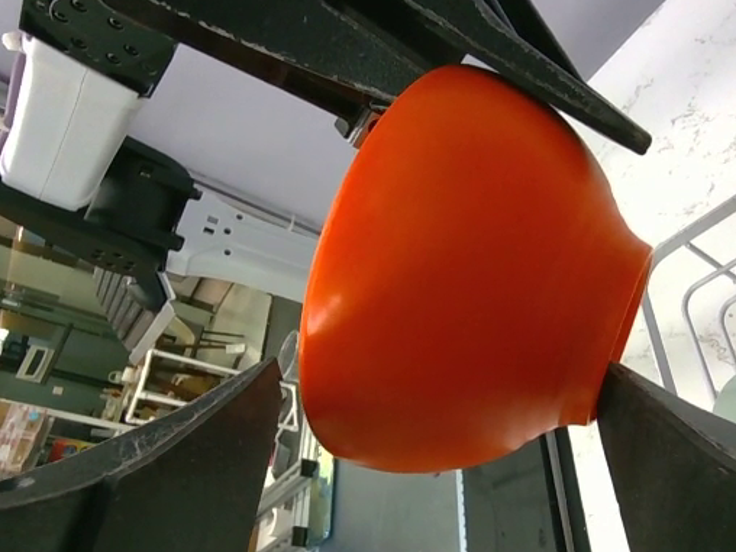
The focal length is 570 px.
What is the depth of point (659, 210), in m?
0.494
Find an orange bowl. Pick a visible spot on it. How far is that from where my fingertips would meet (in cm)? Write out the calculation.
Where the fingertips would meet: at (436, 374), depth ≈ 14.9 cm
Orange bowl: at (480, 271), depth ≈ 11.2 cm
Ahead = object depth - fingertip depth = 11.2 - 14.9 = -3.7 cm
Right of the fingertips ≈ 0.9 cm
Down from the fingertips ≈ -2.5 cm
Distance = √(ahead² + right² + down²) = √((-3.7)² + 0.9² + (-2.5)²) = 4.6 cm
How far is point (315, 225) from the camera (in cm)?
91.0
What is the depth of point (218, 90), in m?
0.709
